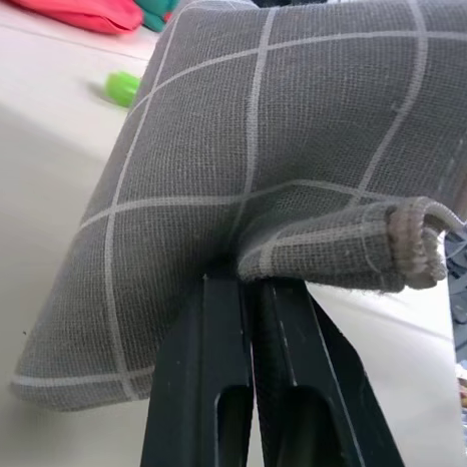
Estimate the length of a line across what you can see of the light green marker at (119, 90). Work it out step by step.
Real size ≈ 2.6 cm
Endpoints: (115, 104), (126, 71)
Apparent size = sqrt((126 - 115)^2 + (104 - 71)^2) = 35 px
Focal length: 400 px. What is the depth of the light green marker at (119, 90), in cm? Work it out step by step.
Depth = focal length * real size / apparent size = 400 * 2.6 / 35 = 29.7 cm
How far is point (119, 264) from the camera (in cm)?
8.6
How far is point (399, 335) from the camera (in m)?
0.29
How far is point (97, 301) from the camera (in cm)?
8.7
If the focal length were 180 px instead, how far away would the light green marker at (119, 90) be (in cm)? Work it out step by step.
Depth = focal length * real size / apparent size = 180 * 2.6 / 35 = 13.4 cm
